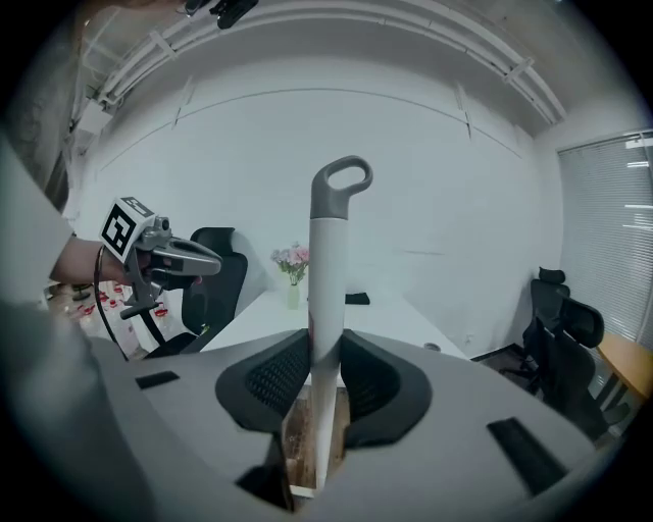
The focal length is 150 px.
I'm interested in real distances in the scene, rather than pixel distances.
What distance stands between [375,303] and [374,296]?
0.241ft

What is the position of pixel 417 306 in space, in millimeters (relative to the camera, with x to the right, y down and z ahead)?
(601, 324, 920)

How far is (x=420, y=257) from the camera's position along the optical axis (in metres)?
0.861

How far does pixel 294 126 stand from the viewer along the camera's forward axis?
0.728 meters

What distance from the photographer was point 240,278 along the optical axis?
29.79 inches

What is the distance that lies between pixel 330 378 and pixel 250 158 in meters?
1.058

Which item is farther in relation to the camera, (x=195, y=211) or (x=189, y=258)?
(x=195, y=211)

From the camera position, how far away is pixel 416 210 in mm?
811

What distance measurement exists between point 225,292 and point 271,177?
2.269 ft

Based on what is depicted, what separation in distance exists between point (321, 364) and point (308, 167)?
0.897m

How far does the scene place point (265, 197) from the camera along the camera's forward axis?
0.809 metres

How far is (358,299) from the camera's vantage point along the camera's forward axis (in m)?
0.841

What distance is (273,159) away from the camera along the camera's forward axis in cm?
76.7

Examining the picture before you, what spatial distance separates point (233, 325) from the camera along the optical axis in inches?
20.05

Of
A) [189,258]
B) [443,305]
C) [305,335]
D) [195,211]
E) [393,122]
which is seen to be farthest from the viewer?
[443,305]

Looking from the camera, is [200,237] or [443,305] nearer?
[200,237]

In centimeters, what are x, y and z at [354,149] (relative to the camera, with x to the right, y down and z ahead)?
(14.9, -61.3, 75.4)
